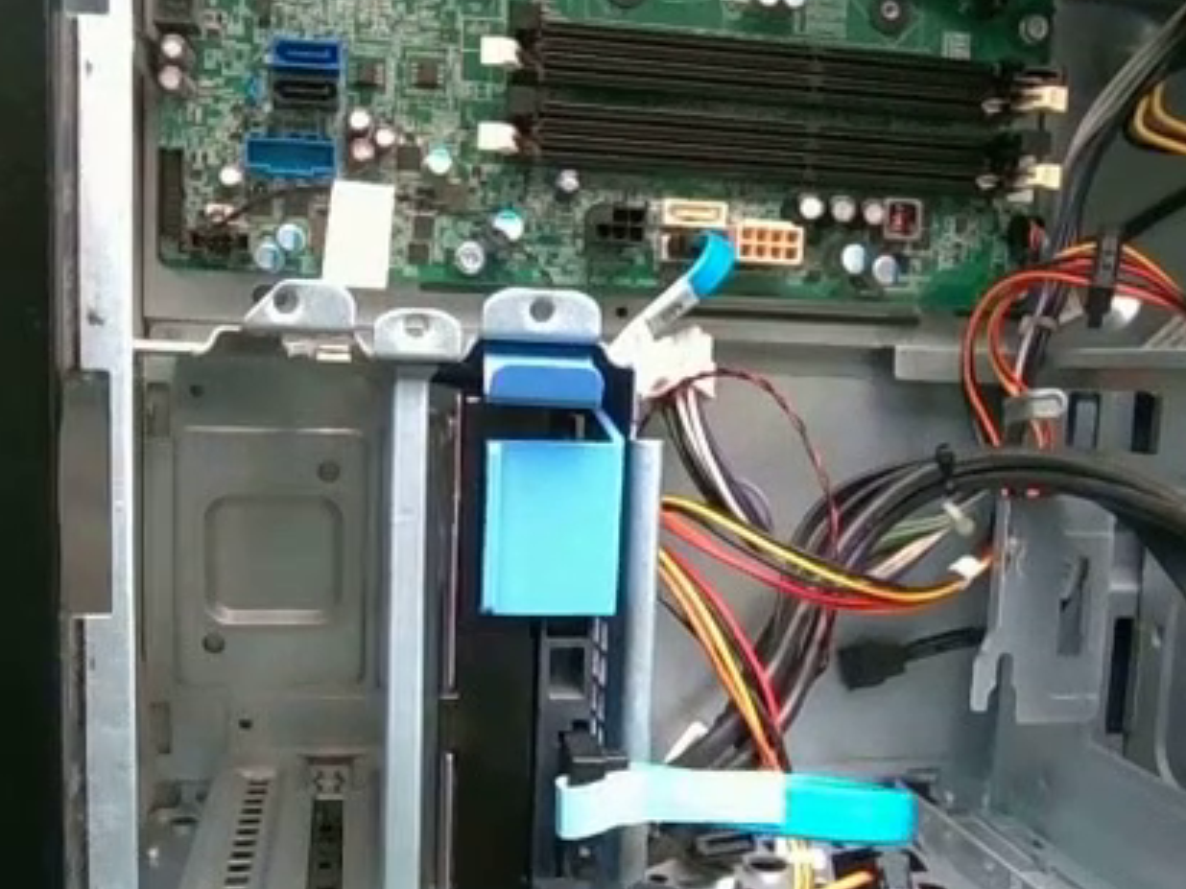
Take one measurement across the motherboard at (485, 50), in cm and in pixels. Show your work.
Real size ≈ 24.5 cm
Endpoints: (154, 50), (1046, 50)
Apparent size = 1046 − 154 = 892 px
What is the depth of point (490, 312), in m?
0.16
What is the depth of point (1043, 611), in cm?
29.8
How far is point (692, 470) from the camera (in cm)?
30.9
